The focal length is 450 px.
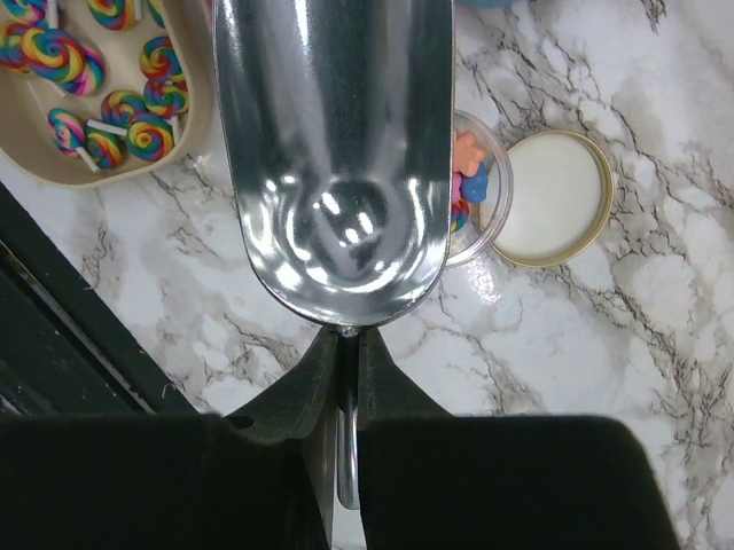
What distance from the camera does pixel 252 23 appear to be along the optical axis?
4.31 inches

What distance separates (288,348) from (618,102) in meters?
0.264

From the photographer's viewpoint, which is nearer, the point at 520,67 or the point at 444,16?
the point at 444,16

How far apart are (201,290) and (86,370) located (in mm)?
102

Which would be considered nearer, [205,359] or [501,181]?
[501,181]

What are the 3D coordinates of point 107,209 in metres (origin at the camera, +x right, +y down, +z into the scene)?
(-0.159, -0.041, 0.270)

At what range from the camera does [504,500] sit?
3.1 centimetres

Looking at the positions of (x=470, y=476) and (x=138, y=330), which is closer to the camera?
(x=470, y=476)

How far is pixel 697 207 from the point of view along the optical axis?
301 mm

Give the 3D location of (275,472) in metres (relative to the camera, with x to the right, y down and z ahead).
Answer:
(-0.010, 0.020, 0.047)

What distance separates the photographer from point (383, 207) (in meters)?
0.123

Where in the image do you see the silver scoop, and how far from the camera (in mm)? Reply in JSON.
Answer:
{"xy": [334, 150], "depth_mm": 118}

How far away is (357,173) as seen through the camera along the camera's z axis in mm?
120

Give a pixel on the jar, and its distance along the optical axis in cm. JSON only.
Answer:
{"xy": [473, 189], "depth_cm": 25.1}

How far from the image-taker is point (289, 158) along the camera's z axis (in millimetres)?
119

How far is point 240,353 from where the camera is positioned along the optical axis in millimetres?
309

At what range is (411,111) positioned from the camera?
11.6 cm

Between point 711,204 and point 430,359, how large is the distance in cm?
21.7

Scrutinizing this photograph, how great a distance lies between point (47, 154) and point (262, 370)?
18.1 centimetres
